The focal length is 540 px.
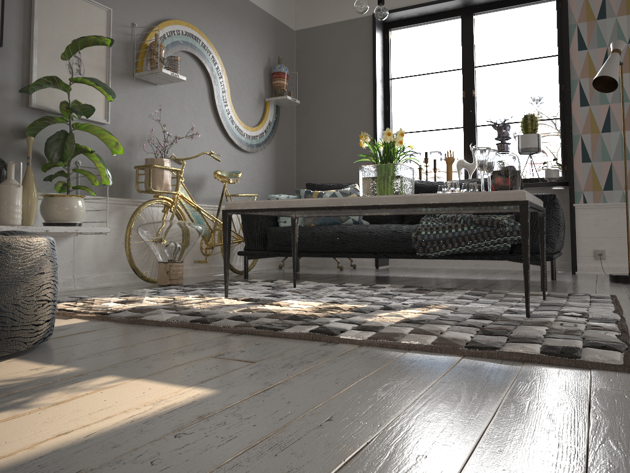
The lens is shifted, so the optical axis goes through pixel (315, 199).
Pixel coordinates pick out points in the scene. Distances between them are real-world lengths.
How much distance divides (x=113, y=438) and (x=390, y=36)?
5452mm

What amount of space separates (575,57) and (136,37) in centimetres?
366

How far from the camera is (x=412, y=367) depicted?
1375mm

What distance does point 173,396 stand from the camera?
114 cm

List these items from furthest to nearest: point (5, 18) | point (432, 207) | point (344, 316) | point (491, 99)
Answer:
point (491, 99) > point (5, 18) > point (432, 207) > point (344, 316)

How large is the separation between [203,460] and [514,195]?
1.66m

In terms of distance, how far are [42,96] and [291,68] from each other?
319 cm

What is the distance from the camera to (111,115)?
3749mm

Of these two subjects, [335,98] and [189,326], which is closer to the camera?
[189,326]

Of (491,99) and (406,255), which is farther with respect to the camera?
(491,99)

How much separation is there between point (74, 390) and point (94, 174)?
2.66 m

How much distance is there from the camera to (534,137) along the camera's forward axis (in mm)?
4822

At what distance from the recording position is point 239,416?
3.33 feet

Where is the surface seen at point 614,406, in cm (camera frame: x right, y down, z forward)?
(59, 40, 107)

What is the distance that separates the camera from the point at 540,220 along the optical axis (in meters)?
2.71

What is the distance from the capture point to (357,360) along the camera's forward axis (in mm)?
1463

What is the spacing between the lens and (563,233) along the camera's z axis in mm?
3625

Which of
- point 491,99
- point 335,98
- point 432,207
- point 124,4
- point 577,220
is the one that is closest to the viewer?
point 432,207

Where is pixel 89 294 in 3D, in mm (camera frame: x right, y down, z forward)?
(-1297, 548, 3130)

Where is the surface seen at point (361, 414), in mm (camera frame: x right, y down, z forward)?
(87, 403, 1019)

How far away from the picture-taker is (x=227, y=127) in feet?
16.0

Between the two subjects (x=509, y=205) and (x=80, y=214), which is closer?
(x=509, y=205)

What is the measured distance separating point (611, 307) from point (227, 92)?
11.7 feet
